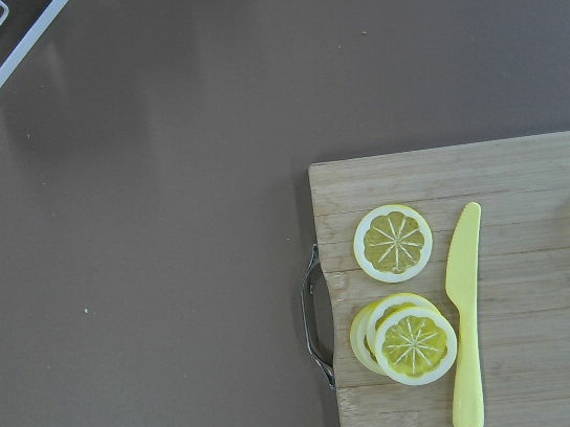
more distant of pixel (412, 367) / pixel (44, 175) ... pixel (44, 175)
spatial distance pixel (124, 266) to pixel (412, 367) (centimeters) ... 23.9
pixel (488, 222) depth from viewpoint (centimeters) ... 38.3
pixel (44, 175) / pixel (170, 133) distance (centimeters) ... 11.3
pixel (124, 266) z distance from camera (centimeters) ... 40.3
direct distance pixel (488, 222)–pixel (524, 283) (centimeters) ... 5.5
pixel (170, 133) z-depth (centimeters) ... 40.5
